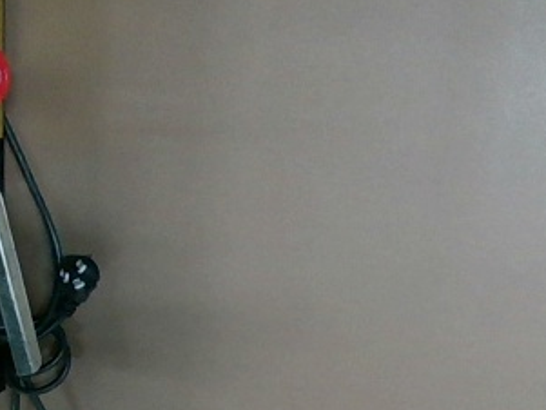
Q: is the spot at pixel <243, 405> closer than 0.4 meters to the camera
(A) Yes
(B) No
A: (B) No
Q: What's the depth of the spot at pixel <360, 93> in this frame?
(A) 0.579 meters
(B) 0.321 meters
A: (A) 0.579 meters
Q: Can you tell how far the spot at pixel <87, 17> is from the camera?
(A) 0.316 meters
(B) 0.603 meters
A: (B) 0.603 meters
